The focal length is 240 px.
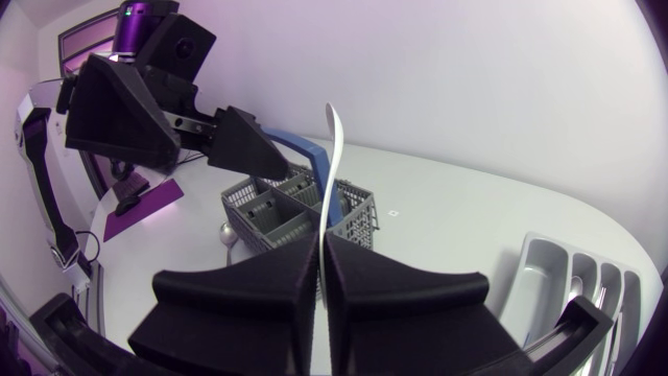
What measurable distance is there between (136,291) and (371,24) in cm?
88.0

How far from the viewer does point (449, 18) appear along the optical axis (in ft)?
1.363

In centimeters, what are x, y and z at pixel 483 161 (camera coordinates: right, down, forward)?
(41.8, -3.9, 52.1)

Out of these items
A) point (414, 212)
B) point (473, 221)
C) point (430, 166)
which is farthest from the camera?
point (430, 166)

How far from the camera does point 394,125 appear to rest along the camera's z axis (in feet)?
2.240

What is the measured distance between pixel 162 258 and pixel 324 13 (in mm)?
843

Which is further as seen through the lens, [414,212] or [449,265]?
[414,212]

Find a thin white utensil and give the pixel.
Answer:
[329, 179]

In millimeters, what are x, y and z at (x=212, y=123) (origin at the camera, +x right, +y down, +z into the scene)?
(-90, -42, 172)

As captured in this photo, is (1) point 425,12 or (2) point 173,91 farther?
(1) point 425,12

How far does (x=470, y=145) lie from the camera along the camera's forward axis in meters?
0.535

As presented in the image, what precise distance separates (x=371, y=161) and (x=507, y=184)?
0.389m

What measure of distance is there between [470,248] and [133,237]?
81.2 cm

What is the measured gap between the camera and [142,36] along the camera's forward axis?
0.466 ft

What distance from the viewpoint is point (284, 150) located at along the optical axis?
89.5 centimetres

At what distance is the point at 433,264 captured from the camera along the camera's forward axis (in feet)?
1.047

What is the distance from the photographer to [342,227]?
0.278 meters

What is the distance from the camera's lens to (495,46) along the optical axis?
1.223 feet
